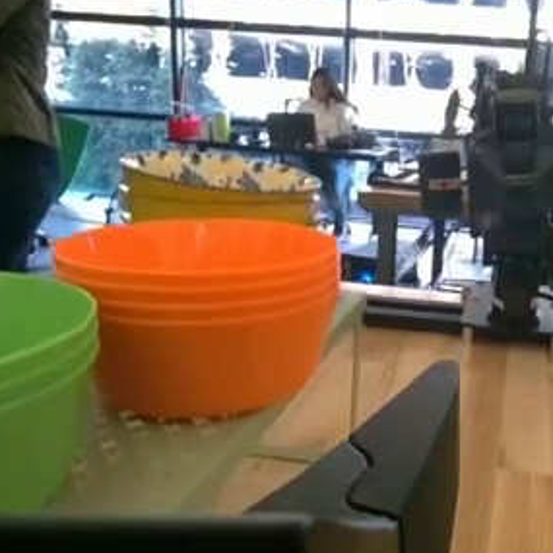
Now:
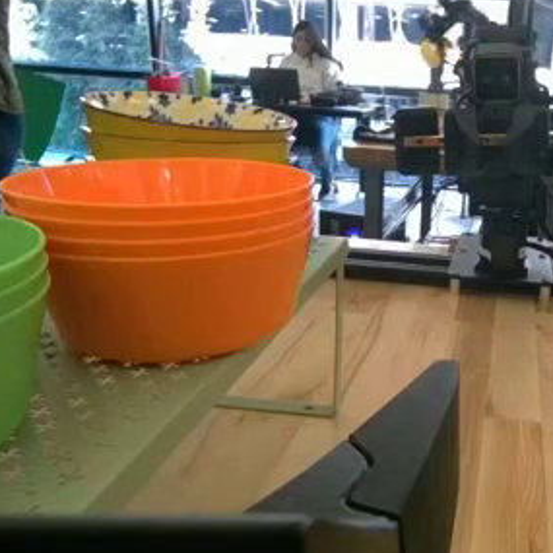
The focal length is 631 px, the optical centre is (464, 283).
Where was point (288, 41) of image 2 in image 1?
[305, 86]
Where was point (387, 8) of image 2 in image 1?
[401, 54]
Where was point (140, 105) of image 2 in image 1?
[173, 164]
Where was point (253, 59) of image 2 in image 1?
[271, 103]
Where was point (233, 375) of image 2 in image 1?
[260, 431]
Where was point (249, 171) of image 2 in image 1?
[278, 233]
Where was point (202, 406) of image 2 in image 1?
[232, 462]
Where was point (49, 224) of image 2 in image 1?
[98, 288]
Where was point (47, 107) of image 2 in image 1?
[72, 147]
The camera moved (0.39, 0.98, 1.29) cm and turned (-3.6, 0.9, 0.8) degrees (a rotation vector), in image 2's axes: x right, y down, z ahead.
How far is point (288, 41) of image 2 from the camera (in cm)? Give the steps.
Same point in image 1: (305, 86)
Lens distortion: small
Corrected for the turn = (305, 86) rotated by (3.6, -0.9, -0.8) degrees = (288, 43)
Shift in y = 43 − 41 = 2 px, too small to triangulate
Depth by eye ≈ 412.6 cm
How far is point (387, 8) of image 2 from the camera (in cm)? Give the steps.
Same point in image 1: (401, 54)
Lens distortion: small
Corrected for the turn = (401, 54) rotated by (3.6, -0.9, -0.8) degrees = (386, 9)
Shift in x = 386 − 387 = -1 px, too small to triangulate
Depth by eye ≈ 403.6 cm
